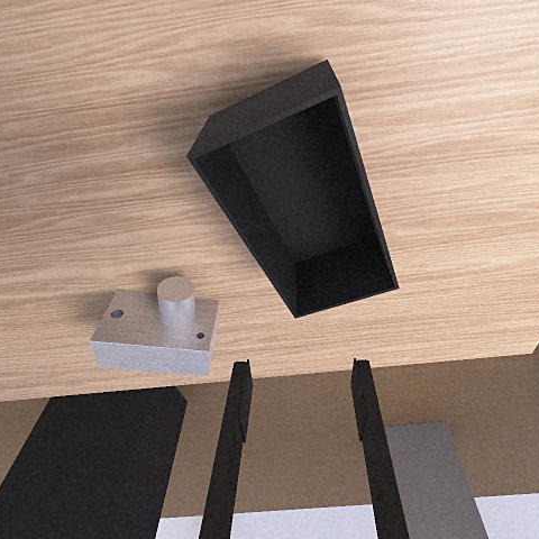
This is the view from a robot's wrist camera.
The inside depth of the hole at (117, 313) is 0.6 cm.
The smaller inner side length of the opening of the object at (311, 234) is 7.4 cm.
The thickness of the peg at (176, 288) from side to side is 3.0 cm.
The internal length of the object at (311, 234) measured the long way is 13.1 cm.
